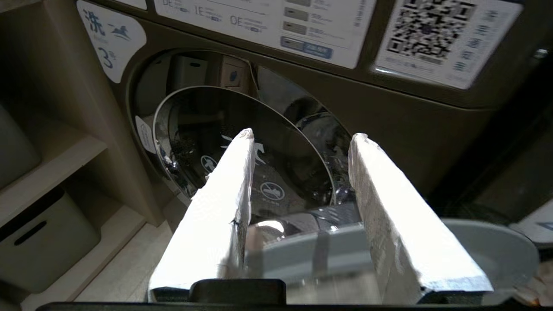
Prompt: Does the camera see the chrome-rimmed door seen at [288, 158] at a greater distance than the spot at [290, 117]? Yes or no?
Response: yes

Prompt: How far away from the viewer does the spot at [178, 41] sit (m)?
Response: 0.418 meters

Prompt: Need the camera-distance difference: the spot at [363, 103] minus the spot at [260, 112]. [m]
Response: -0.086 meters

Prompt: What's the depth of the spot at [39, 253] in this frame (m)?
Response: 0.807 meters

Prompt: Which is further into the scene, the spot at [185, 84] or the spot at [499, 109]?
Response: the spot at [185, 84]

